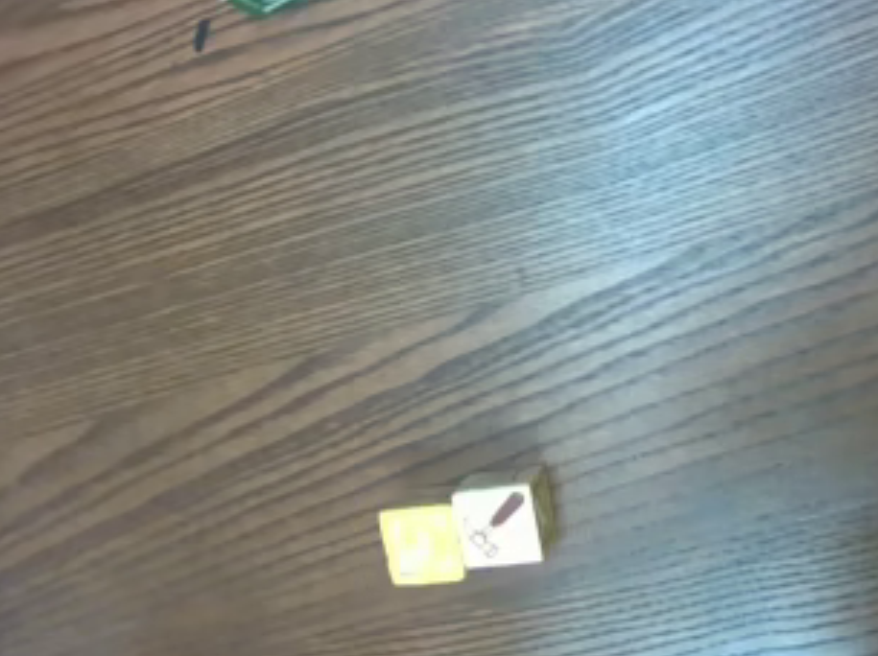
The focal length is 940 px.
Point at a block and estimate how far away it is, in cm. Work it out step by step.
Position in the image: (502, 502)
Opposite edges: (498, 472), (511, 566)
Size in the image = √((511 - 498)² + (566 - 472)²) = 95 px
True size ≈ 3.5 cm
Depth = focal length · true size / size in the image = 940 · 3.5 / 95 = 34.6 cm
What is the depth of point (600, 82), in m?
0.336
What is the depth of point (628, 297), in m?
0.348
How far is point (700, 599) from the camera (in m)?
0.364
